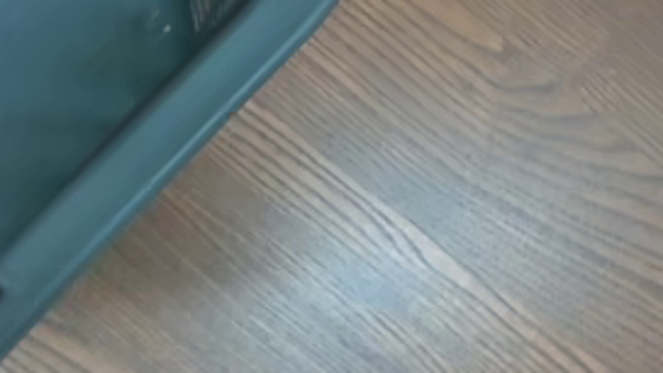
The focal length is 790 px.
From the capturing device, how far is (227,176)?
17.91 inches

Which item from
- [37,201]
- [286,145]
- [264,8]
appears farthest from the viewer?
[286,145]

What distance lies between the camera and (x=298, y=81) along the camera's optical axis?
0.462 meters

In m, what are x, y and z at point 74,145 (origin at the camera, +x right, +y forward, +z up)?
(-0.144, 0.438, 0.023)

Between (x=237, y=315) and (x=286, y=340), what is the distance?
31 mm

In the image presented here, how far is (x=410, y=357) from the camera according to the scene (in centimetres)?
46.6

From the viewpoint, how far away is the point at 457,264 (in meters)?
0.472

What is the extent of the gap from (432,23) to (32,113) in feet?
0.777

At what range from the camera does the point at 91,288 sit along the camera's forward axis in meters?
0.444

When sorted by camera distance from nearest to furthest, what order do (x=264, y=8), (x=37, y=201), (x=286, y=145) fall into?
(x=264, y=8) < (x=37, y=201) < (x=286, y=145)

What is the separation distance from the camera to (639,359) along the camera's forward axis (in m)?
0.485

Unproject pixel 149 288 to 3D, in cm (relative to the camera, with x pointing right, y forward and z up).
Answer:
(-10.3, 44.8, -5.8)

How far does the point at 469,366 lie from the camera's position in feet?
1.545

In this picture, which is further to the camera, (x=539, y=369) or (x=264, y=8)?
(x=539, y=369)

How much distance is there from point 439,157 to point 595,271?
0.387 ft

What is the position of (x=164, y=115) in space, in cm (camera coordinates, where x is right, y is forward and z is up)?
(-3.7, 17.2, 1.5)

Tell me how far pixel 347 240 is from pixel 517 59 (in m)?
0.150

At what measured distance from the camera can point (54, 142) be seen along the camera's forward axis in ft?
1.433

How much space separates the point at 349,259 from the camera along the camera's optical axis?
46.3cm

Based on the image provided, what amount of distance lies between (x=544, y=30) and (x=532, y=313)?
17.1 centimetres

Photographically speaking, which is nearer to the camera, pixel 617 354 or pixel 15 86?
pixel 15 86

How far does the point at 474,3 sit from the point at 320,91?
4.26 inches
